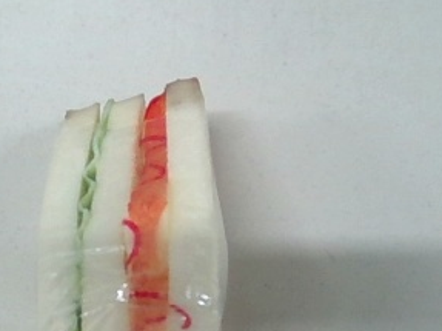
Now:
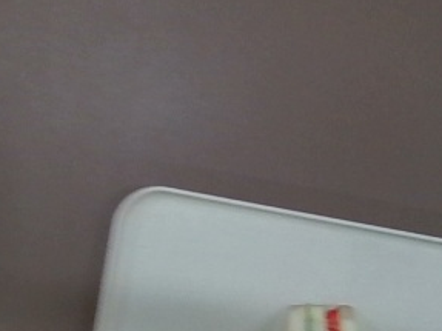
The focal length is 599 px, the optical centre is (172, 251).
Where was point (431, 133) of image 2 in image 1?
out of view
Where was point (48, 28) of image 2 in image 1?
out of view
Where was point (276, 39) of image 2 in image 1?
out of view
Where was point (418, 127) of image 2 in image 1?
out of view
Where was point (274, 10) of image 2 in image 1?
out of view
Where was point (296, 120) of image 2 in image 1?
out of view
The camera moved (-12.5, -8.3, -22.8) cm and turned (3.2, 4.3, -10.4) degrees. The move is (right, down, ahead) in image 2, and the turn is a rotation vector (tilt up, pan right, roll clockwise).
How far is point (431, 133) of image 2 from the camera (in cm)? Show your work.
Same point in image 1: out of view, so can't triangulate
Depth ≈ 44.8 cm
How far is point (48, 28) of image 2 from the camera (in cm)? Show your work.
Same point in image 1: out of view, so can't triangulate
Depth ≈ 43.7 cm
